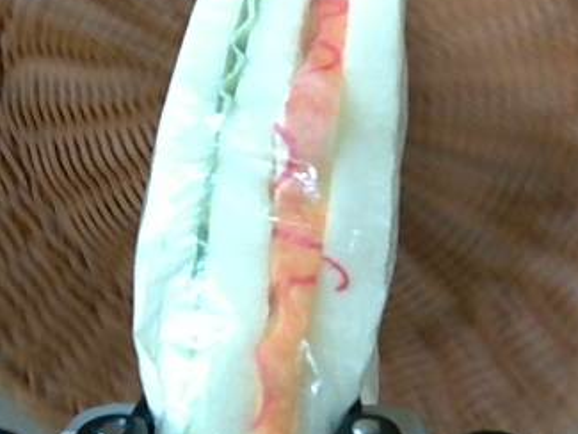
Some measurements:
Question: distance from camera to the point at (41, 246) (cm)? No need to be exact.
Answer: Maybe 28 cm.

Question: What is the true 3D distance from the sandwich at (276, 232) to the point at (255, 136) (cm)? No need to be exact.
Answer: Estimated: 2 cm.

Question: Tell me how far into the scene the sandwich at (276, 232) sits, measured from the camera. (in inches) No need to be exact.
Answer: Approximately 5 in.

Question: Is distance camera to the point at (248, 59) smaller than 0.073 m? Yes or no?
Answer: no

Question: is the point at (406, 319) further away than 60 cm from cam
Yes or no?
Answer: no

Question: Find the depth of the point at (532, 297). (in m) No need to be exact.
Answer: 0.24 m from the camera.

